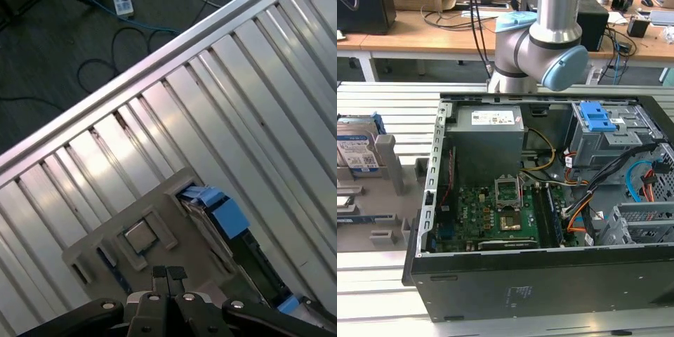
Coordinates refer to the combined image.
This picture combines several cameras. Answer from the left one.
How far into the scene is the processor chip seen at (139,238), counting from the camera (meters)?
Around 0.355m
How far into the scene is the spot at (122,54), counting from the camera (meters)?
Around 1.223m
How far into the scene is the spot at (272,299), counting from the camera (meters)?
Around 0.228m
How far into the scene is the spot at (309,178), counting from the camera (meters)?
Around 0.402m
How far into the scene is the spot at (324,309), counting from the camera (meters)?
Around 0.351m
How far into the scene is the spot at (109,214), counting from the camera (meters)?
Around 0.369m
